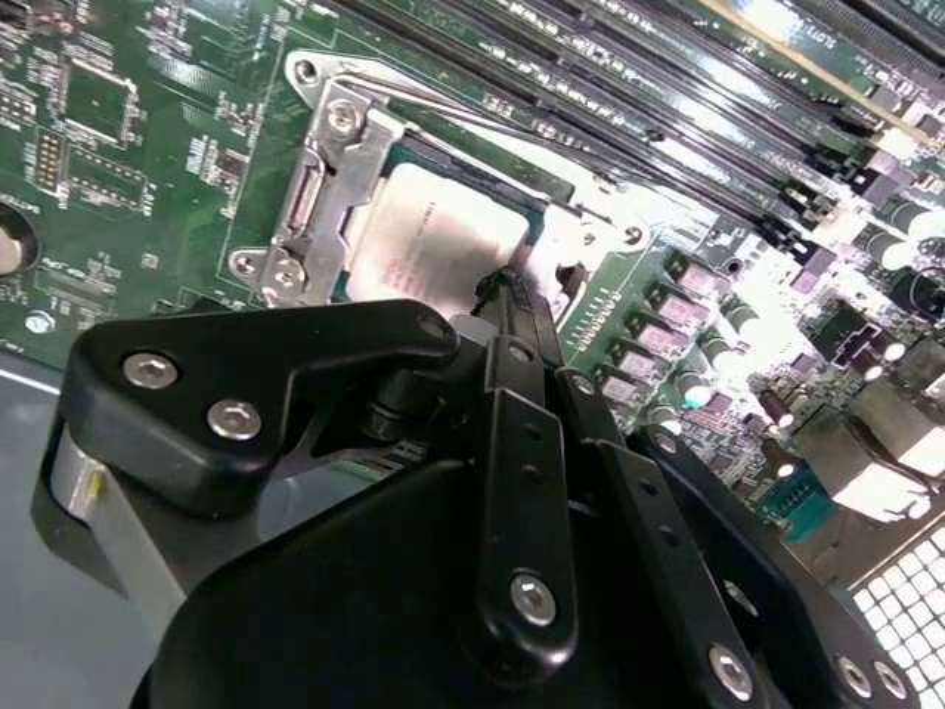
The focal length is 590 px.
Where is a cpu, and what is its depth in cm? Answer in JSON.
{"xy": [436, 238], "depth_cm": 15.4}
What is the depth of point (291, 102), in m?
0.14
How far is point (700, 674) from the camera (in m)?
0.06
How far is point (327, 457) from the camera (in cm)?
10.4
